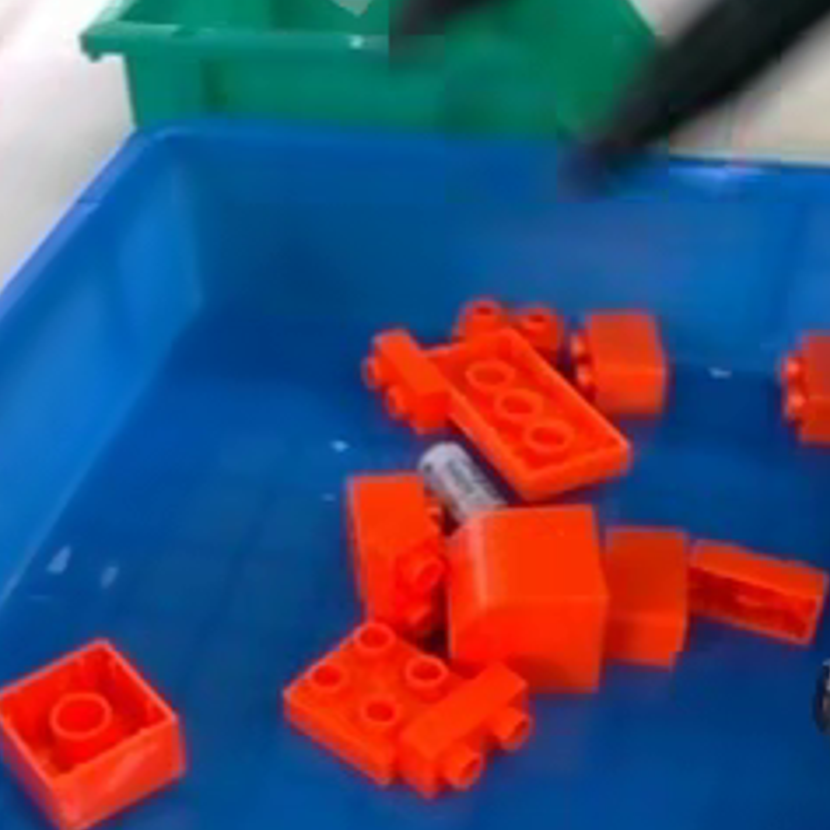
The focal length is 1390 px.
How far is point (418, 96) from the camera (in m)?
0.39
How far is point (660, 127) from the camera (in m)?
0.26
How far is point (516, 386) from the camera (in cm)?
36.3
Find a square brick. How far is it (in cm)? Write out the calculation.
Location: (527, 593)
Edges: (527, 509), (527, 681)
Size in pixels = 681 − 509 = 172 px
Actual size ≈ 3.6 cm
Distance = focal length × actual size ÷ size in pixels = 1390 × 3.6 ÷ 172 = 29.1 cm
